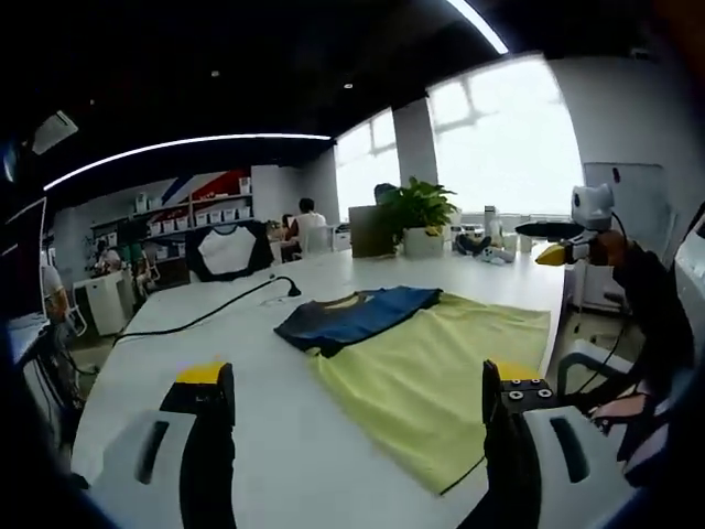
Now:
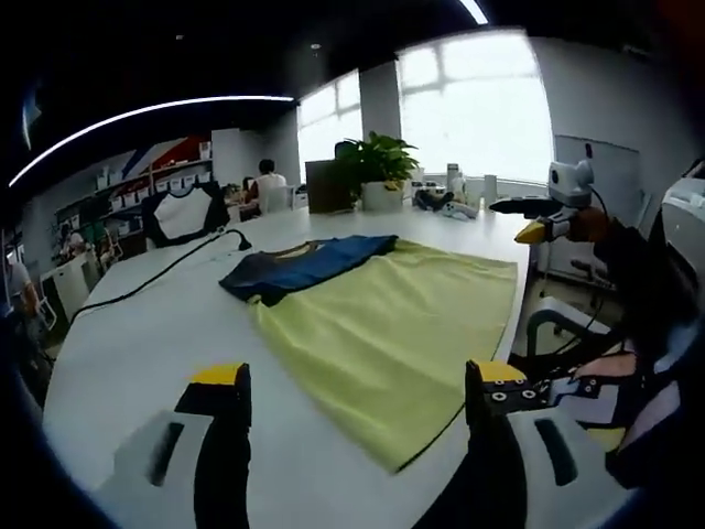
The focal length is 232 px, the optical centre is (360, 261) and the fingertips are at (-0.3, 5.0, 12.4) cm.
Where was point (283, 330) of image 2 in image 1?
[343, 381]
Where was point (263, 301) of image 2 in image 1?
[323, 353]
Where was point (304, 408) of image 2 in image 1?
[365, 447]
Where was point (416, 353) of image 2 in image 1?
[458, 401]
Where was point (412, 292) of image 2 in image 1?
[455, 345]
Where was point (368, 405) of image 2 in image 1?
[418, 445]
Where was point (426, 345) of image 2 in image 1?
[467, 394]
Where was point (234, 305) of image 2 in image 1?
[292, 354]
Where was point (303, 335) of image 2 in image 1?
[362, 386]
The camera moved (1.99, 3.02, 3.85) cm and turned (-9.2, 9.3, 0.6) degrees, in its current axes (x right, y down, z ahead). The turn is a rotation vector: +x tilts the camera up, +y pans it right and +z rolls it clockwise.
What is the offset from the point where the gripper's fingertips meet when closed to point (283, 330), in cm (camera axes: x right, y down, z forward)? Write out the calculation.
Match in image 1: (343, 381)
Lens distortion: too large to triangulate
Estimated depth ≈ 22.4 cm
Right of the camera ≈ -8.0 cm
Down from the camera ≈ 7.1 cm
From the fingertips = (right, down, depth) - fingertips = (-8.0, 7.1, 22.4) - (-0.3, 5.0, 12.4) = (-7.7, 2.1, 10.0) cm
Would the fingertips close on that exact spot? no
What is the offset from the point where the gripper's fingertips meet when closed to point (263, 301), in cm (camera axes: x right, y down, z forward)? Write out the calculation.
Match in image 1: (323, 353)
Lens distortion: too large to triangulate
Estimated depth ≈ 28.1 cm
Right of the camera ≈ -12.6 cm
Down from the camera ≈ 5.2 cm
From the fingertips = (right, down, depth) - fingertips = (-12.6, 5.2, 28.1) - (-0.3, 5.0, 12.4) = (-12.3, 0.2, 15.7) cm
Would the fingertips close on that exact spot? no
